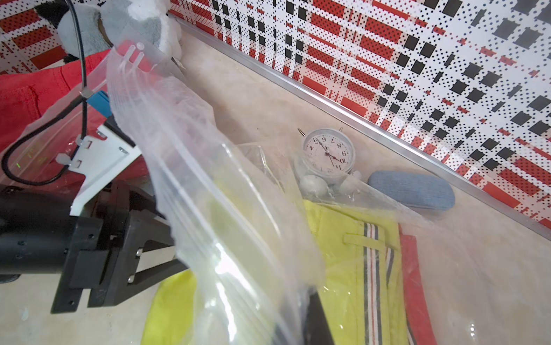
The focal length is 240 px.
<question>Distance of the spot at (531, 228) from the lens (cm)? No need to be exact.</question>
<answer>The spot at (531, 228) sits about 44 centimetres away.</answer>
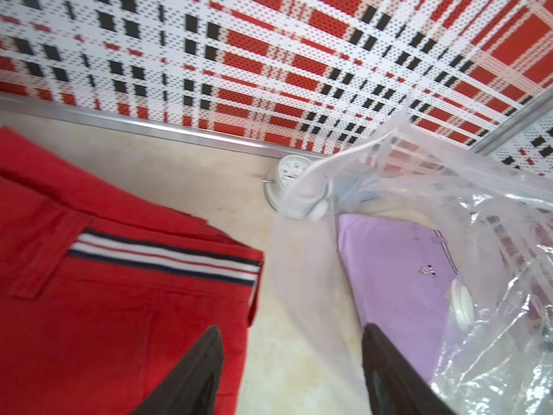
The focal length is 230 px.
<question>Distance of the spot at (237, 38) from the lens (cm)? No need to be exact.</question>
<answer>The spot at (237, 38) sits about 38 centimetres away.</answer>
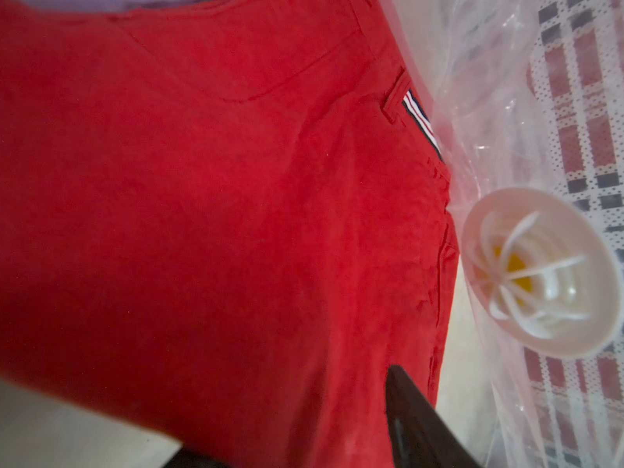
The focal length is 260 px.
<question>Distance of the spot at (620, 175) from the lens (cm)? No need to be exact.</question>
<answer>The spot at (620, 175) sits about 37 centimetres away.</answer>
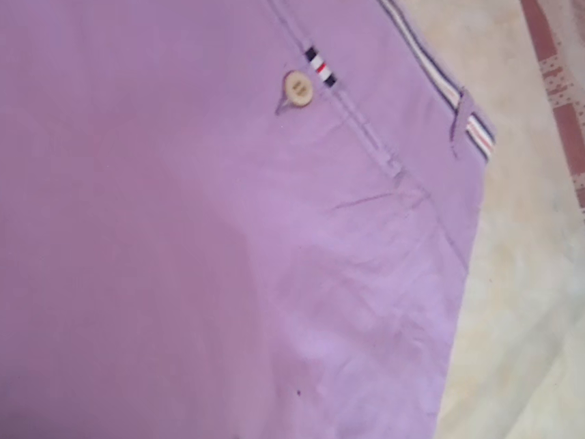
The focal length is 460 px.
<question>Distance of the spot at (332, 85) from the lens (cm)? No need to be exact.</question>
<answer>The spot at (332, 85) sits about 23 centimetres away.</answer>
